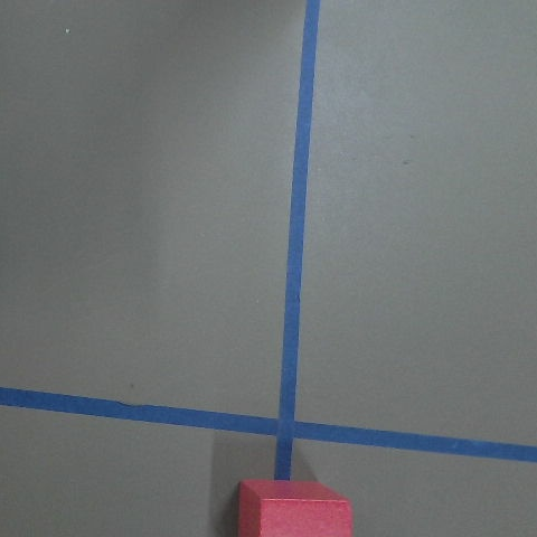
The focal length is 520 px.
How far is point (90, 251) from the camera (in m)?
0.330
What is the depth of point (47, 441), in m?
0.307
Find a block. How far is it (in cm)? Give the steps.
Position in the image: (276, 508)
Edges: (239, 508), (350, 508)
Span in the image = 350 − 239 = 111 px
Real span ≈ 6.2 cm
Depth = focal length × real span / span in the image = 520 × 6.2 / 111 = 29.0 cm
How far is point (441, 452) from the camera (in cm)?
32.6
